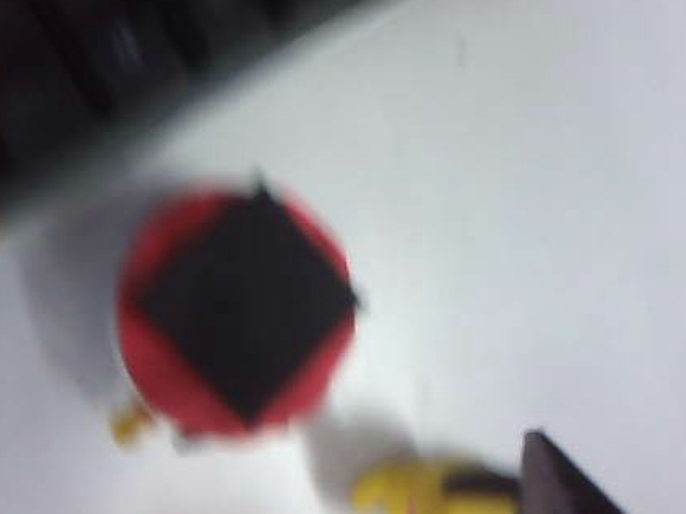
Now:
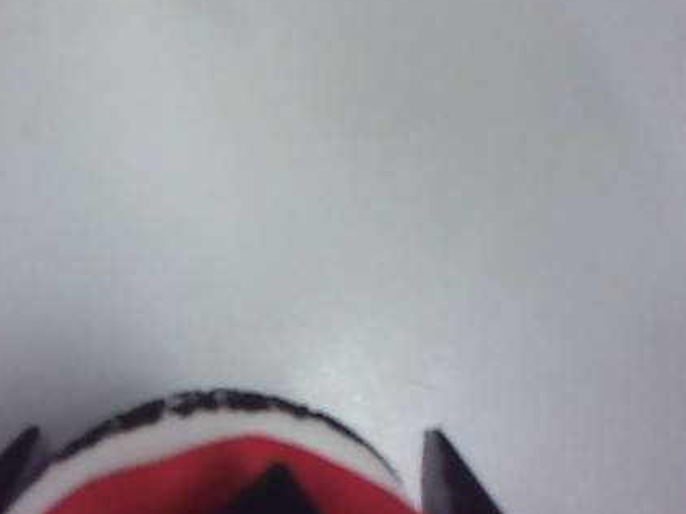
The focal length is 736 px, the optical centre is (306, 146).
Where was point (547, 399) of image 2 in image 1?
out of view
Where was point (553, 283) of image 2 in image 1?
out of view
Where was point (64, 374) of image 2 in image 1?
out of view
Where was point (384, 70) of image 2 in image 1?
out of view
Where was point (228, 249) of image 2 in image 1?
out of view
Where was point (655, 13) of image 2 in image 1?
out of view
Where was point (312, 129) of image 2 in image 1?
out of view
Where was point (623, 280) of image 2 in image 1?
out of view
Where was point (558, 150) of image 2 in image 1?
out of view
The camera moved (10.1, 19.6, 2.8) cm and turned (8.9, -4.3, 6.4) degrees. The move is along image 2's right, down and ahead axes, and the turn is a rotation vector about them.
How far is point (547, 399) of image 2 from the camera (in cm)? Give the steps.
Match in image 1: out of view, so can't triangulate
Depth by eye: about 13.6 cm
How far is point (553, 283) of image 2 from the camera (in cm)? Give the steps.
Match in image 1: out of view, so can't triangulate
Depth by eye: about 14.4 cm
